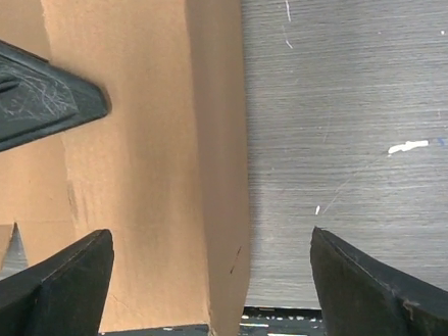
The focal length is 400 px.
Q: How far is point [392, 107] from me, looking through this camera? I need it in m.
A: 0.34
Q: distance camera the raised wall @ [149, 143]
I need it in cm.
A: 18
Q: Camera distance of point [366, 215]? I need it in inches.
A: 14
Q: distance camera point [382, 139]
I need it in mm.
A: 341
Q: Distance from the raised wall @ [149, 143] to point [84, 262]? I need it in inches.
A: 3
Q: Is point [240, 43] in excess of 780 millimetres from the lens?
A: Nope
